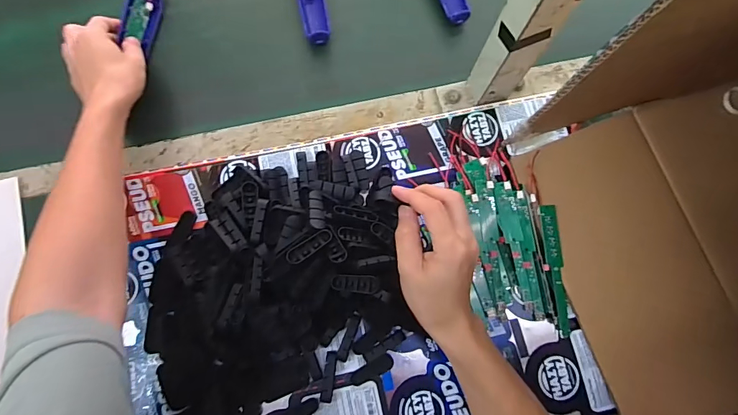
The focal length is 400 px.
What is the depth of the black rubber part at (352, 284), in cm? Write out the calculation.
Edges: (331, 284), (379, 285)
Actual span: about 4.8 cm
Span in pixels = sqrt((379 - 331)^2 + (285 - 284)^2) = 48 px
Depth = focal length * actual span / span in pixels = 400 * 4.8 / 48 = 40.0 cm
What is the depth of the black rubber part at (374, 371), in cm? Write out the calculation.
Edges: (351, 381), (392, 358)
Actual span: about 4.9 cm
Span in pixels = sqrt((392 - 351)^2 + (381 - 358)^2) = 47 px
Depth = focal length * actual span / span in pixels = 400 * 4.9 / 47 = 41.7 cm
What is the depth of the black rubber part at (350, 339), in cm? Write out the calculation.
Edges: (356, 312), (339, 361)
Actual span: about 5.3 cm
Span in pixels = sqrt((356 - 339)^2 + (361 - 312)^2) = 52 px
Depth = focal length * actual span / span in pixels = 400 * 5.3 / 52 = 40.8 cm
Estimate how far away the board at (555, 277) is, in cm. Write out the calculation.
Edges: (546, 205), (564, 338)
Actual span: about 14.7 cm
Span in pixels = sqrt((564 - 546)^2 + (338 - 205)^2) = 134 px
Depth = focal length * actual span / span in pixels = 400 * 14.7 / 134 = 43.9 cm
